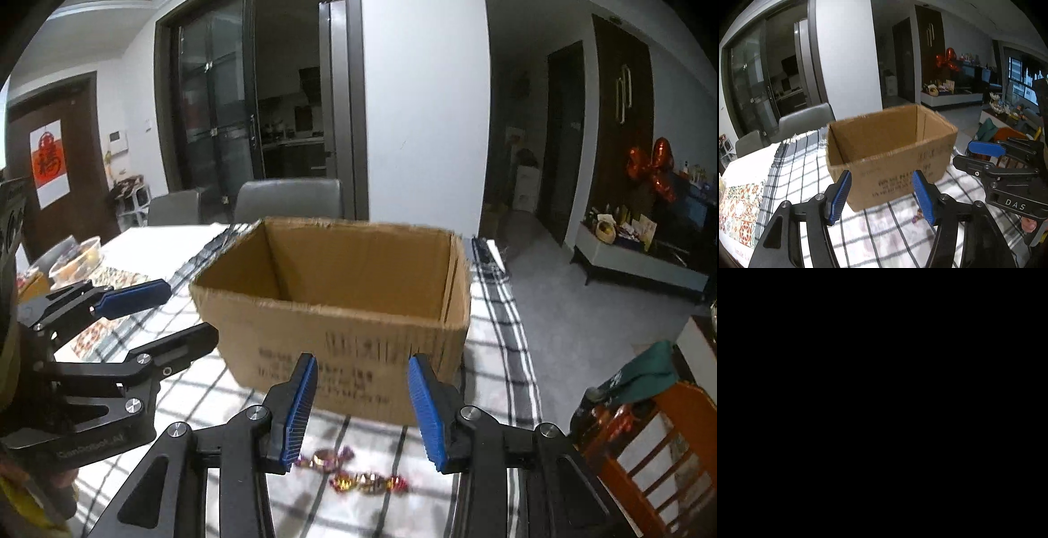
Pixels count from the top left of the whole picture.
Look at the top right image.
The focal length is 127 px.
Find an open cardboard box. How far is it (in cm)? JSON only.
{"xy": [894, 152], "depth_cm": 17.5}
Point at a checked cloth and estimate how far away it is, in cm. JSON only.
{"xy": [797, 165], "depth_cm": 38.8}
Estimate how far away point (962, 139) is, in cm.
157.0
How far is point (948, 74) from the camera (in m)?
2.189
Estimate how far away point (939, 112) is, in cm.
238.1
